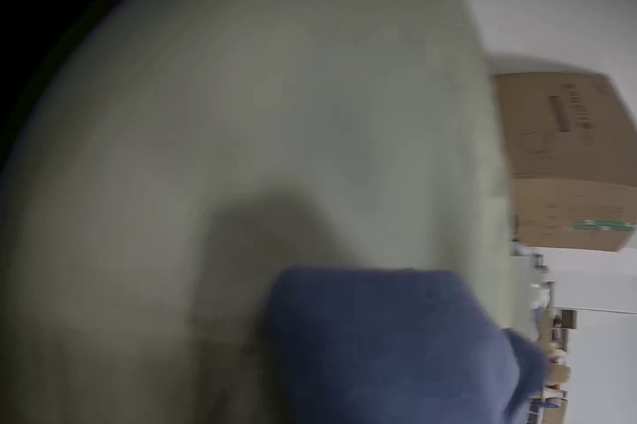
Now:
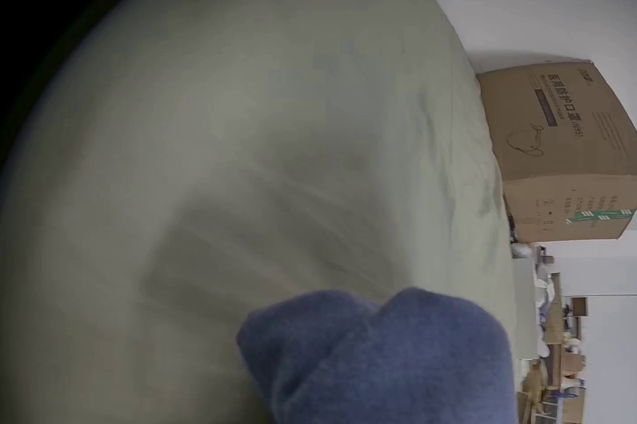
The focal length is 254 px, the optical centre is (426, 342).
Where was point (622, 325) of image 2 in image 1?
[609, 341]
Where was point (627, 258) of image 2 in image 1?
[620, 276]
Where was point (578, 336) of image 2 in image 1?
[564, 347]
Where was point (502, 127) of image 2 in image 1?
[515, 126]
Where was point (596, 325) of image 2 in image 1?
[583, 339]
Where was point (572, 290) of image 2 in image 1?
[563, 302]
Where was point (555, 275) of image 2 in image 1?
[549, 284]
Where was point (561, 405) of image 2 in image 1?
[541, 415]
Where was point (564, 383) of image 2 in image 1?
[546, 392]
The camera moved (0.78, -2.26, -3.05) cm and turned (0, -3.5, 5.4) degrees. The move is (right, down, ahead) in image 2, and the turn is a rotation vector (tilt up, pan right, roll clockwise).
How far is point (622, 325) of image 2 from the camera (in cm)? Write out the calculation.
Match in image 1: (609, 341)
Lens distortion: too large to triangulate
Depth: about 232.9 cm
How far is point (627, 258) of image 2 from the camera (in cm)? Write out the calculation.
Match in image 1: (620, 276)
Lens distortion: too large to triangulate
Depth: about 223.0 cm
